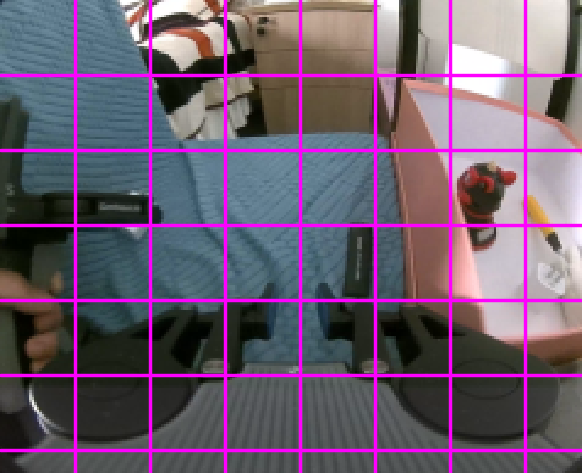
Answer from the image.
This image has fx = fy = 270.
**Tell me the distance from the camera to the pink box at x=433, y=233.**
roughly 0.184 metres

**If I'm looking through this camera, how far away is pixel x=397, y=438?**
roughly 0.034 metres

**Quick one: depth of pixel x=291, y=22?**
roughly 0.681 metres

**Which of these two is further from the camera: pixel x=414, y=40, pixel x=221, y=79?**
pixel x=221, y=79

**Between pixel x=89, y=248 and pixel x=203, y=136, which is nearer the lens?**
pixel x=89, y=248

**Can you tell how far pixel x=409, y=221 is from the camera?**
roughly 0.255 metres

